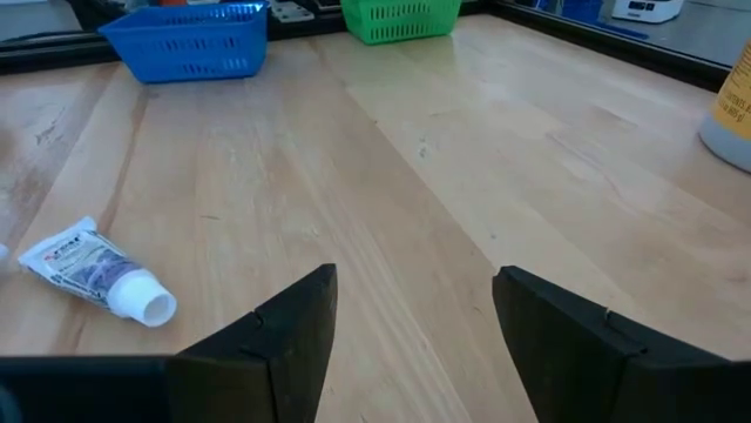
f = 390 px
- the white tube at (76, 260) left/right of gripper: left
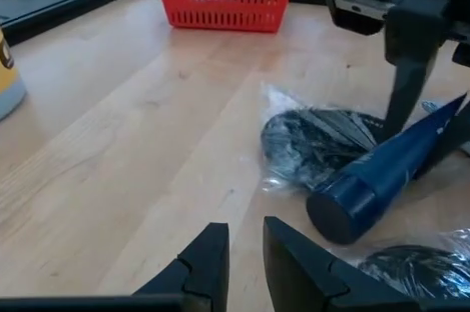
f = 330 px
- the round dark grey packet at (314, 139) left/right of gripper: right
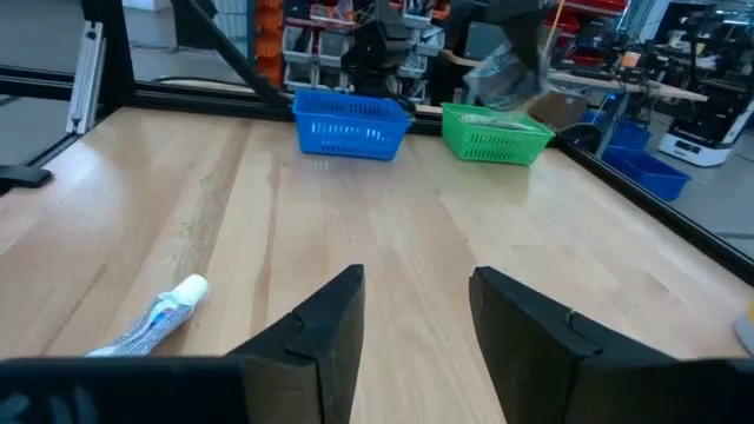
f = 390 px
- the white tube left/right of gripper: left
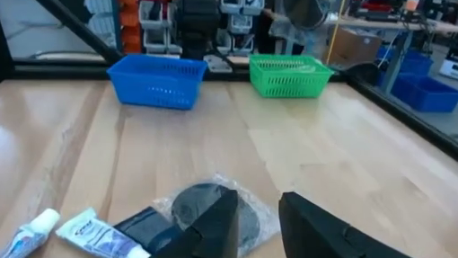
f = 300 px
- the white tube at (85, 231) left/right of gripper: left
